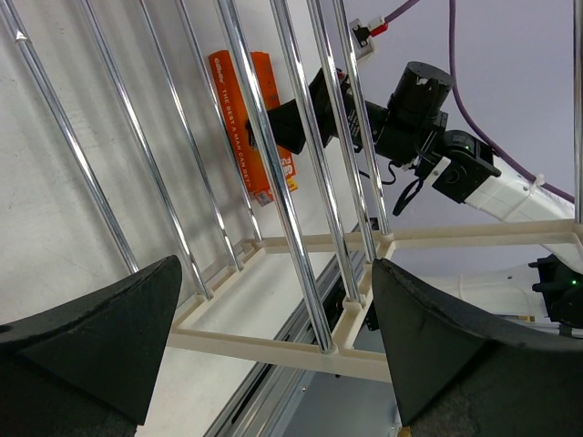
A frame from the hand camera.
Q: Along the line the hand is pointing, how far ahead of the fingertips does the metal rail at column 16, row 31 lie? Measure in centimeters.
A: 18.6 cm
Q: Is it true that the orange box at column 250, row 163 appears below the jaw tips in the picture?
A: no
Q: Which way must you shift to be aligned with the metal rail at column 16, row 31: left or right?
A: left
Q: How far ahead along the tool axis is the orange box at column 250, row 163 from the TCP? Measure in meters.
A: 0.256 m
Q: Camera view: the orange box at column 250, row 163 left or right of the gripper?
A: left
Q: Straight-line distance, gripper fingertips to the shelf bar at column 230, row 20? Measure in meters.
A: 0.108 m
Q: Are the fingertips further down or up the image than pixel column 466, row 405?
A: up
